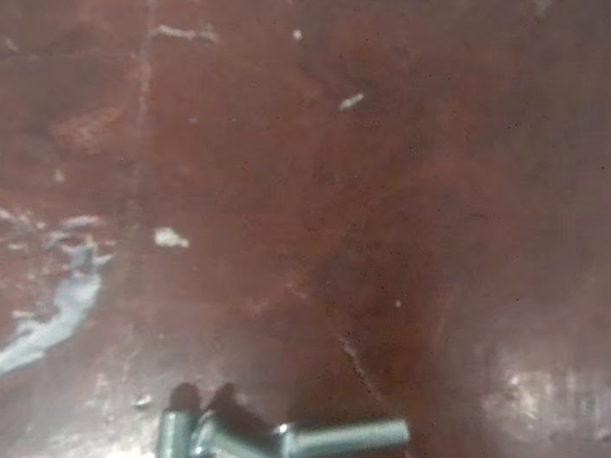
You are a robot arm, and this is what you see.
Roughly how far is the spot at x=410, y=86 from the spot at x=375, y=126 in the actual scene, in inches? Roughly 0.3 inches.
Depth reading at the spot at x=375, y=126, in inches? 3.8 inches from the camera.
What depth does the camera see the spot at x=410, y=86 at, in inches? 3.7 inches.
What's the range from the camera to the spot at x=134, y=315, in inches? Around 4.2 inches.
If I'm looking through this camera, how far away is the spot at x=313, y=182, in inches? Depth: 3.9 inches.
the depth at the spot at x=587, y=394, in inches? Maybe 4.1 inches.
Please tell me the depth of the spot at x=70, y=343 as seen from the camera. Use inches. 4.3 inches from the camera.
